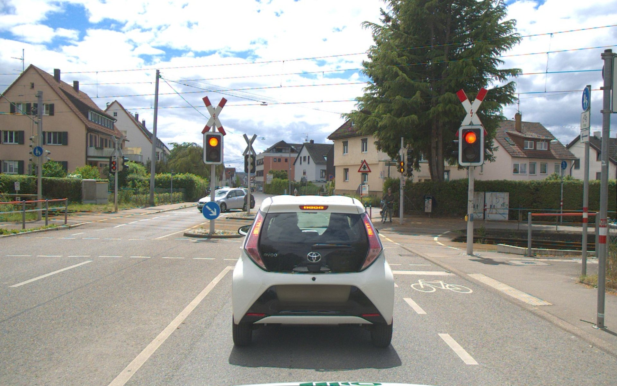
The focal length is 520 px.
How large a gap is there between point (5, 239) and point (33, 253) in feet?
13.8

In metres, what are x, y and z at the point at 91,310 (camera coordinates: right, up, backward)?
(-2.82, -1.45, -6.57)

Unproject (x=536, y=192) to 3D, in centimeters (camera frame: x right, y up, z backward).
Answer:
(1116, -12, -2592)

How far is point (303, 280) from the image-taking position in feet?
16.1

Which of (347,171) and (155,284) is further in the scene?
(347,171)

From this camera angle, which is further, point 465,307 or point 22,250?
point 22,250

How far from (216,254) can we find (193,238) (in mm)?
4160

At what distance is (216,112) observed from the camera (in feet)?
56.4

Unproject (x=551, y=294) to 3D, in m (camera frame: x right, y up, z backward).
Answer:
(3.65, -1.53, -7.95)

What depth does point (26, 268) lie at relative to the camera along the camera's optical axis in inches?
393

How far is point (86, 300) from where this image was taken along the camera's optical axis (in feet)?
23.5

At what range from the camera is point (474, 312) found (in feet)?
22.4

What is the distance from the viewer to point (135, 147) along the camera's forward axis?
7980 centimetres

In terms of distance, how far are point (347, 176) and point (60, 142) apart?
30135mm

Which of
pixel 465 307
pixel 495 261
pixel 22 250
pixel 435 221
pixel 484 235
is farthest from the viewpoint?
pixel 435 221

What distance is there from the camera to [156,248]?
13.3m

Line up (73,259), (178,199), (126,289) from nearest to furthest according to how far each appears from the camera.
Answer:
(126,289) < (73,259) < (178,199)

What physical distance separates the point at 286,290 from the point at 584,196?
953 inches

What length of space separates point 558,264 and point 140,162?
6396 centimetres

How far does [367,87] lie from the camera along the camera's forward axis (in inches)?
1090

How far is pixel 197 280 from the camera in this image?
8.92m

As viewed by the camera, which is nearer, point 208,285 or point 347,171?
point 208,285

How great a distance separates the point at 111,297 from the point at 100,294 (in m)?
0.29
